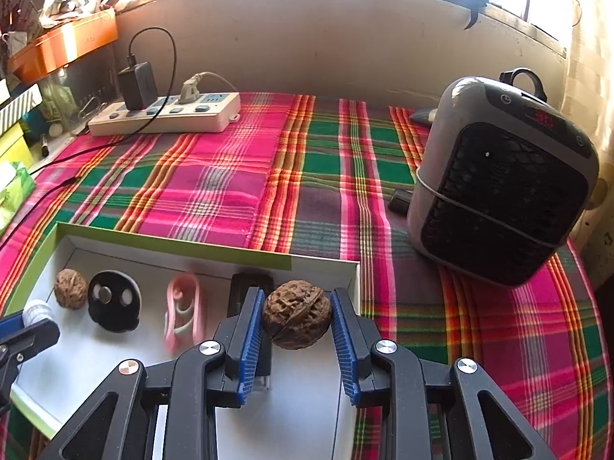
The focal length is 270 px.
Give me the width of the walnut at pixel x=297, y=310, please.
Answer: Just about 29 mm.
